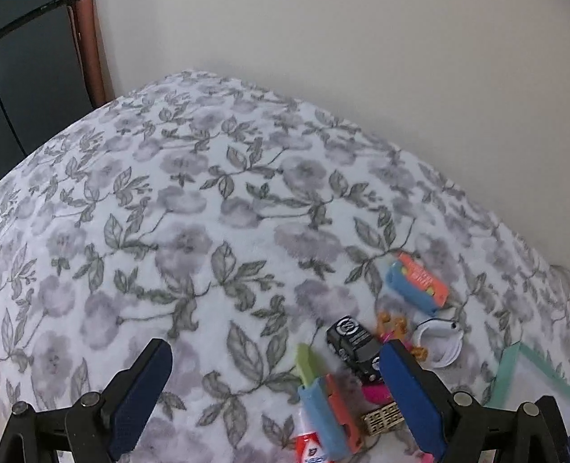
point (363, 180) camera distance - 378 millimeters
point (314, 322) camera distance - 245 millimeters
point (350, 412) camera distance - 194 millimeters
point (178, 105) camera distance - 487 millimeters
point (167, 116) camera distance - 458 millimeters
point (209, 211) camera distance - 316 millimeters
